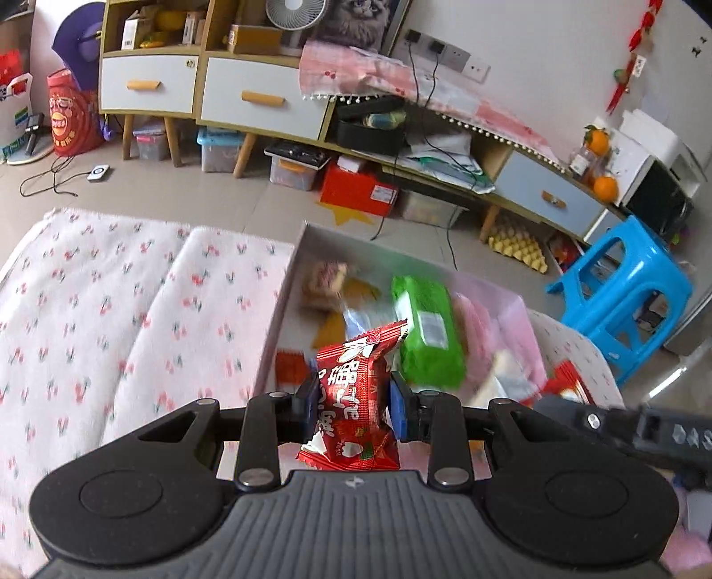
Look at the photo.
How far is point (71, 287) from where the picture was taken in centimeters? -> The depth is 22.0 centimeters.
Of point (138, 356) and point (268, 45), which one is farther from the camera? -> Point (268, 45) lies farther out.
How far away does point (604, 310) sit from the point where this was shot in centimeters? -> Estimated at 75.2 centimeters.
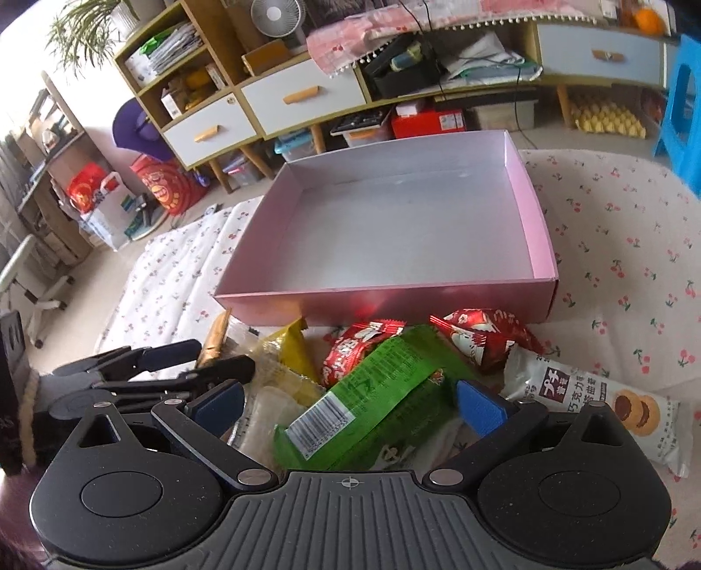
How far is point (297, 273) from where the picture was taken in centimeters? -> The depth is 30.0 centimeters.
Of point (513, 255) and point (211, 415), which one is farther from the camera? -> Point (513, 255) lies farther out.
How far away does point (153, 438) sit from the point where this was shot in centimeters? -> Estimated at 7.2 centimeters.
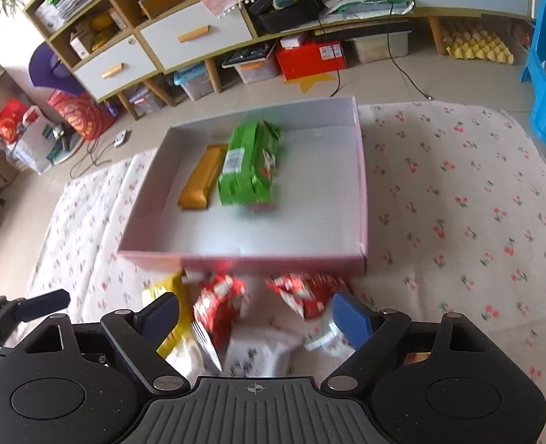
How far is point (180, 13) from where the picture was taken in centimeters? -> The depth is 76.3 centimeters.
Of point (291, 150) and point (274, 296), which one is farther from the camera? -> Point (291, 150) lies farther out.
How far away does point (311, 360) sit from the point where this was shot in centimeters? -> Estimated at 22.2 centimeters.
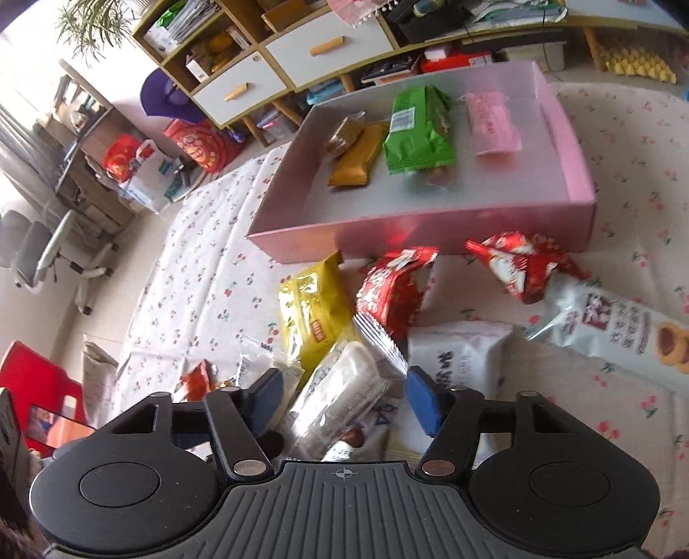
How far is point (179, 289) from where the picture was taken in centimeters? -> The depth is 36.9 centimeters.
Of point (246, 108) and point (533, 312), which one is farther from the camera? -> Point (246, 108) lies farther out.
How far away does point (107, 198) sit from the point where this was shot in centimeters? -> Estimated at 178.9 centimeters.
